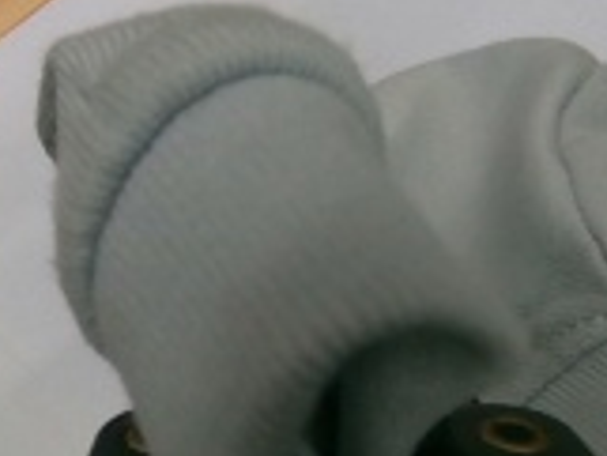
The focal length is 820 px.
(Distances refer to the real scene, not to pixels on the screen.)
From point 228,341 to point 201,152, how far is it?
0.051ft

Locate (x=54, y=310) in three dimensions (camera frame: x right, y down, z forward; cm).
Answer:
(-10.7, 3.6, 34.1)

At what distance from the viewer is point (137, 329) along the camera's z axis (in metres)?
0.066

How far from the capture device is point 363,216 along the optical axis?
6.5 centimetres

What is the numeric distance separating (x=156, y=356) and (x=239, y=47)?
1.05 inches

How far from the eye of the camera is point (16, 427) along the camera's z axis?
0.326m

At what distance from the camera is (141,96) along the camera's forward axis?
67 mm

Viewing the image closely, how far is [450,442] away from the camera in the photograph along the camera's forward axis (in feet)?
0.254

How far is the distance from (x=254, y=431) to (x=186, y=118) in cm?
2.6

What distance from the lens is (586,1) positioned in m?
0.398

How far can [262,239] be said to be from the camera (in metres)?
0.063

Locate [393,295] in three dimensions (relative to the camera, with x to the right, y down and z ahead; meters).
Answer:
(0.007, 0.005, 0.064)

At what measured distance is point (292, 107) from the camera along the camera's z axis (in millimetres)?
69

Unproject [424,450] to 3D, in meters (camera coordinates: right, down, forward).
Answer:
(0.011, 0.022, 0.080)

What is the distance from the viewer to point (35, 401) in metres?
0.329

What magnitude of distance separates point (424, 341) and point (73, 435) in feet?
0.950
